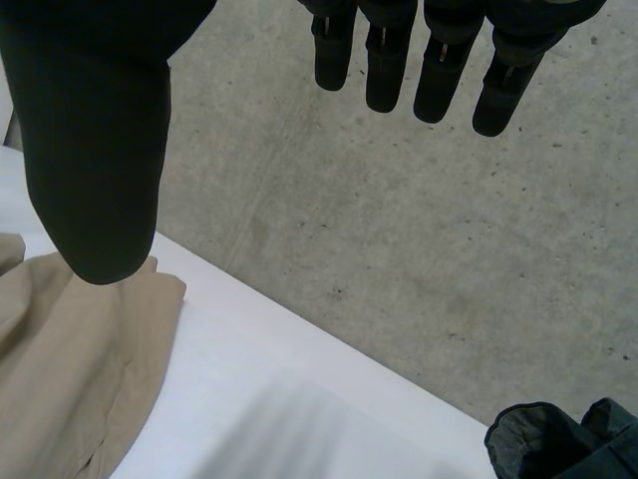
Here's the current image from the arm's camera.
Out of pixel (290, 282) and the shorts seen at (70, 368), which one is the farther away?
That would be pixel (290, 282).
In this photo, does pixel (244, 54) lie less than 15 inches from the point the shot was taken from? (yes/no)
no
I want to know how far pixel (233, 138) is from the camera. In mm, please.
It's about 713 millimeters away.
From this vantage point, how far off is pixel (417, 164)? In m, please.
Somewhere near 0.637 meters.
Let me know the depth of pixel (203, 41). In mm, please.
The camera is 707 millimeters from pixel (203, 41).
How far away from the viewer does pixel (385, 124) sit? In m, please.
That's 0.643 meters.
